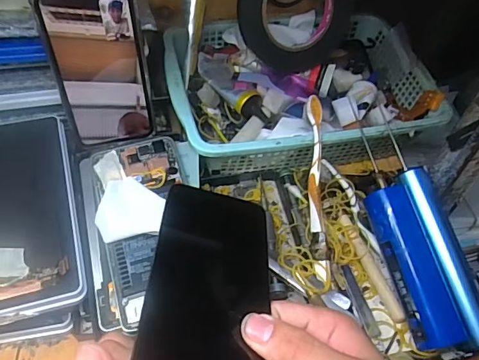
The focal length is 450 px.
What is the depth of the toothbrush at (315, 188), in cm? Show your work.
Opposite edges: (312, 94), (321, 280)
Actual size parallel to the image plane ≈ 16.3 cm
Size in the image = sqrt((321 - 312)^2 + (280 - 94)^2) = 186 px
Distance from the camera = focal length * actual size / size in the image = 450 * 16.3 / 186 = 39.4 cm
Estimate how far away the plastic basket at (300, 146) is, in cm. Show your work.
Opposite edges: (174, 111), (435, 82)
Actual size parallel to the image plane ≈ 28.2 cm
Size in the image = sqrt((435 - 174)^2 + (111 - 82)^2) = 263 px
Distance from the camera = focal length * actual size / size in the image = 450 * 28.2 / 263 = 48.3 cm
